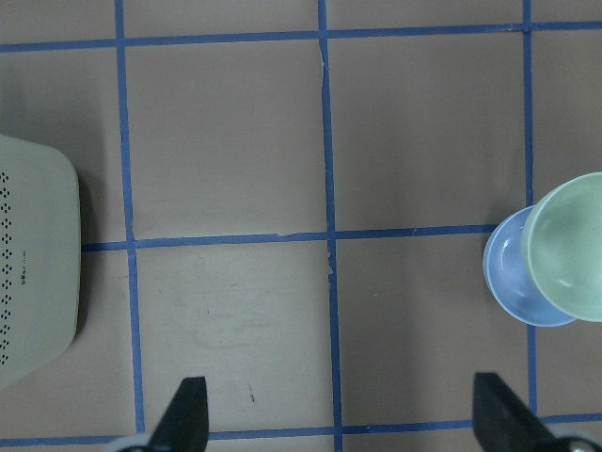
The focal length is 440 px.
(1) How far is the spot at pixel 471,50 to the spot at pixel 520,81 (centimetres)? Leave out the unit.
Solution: 7.0
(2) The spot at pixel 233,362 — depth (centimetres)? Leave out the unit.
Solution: 52.5
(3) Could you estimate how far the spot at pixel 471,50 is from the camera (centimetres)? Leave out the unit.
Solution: 52.2
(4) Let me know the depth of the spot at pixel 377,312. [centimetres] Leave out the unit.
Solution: 52.6
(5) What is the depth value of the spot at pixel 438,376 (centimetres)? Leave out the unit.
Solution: 53.4
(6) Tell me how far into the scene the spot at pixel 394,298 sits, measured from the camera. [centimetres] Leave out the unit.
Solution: 52.6
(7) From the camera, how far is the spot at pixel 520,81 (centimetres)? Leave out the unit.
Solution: 52.4
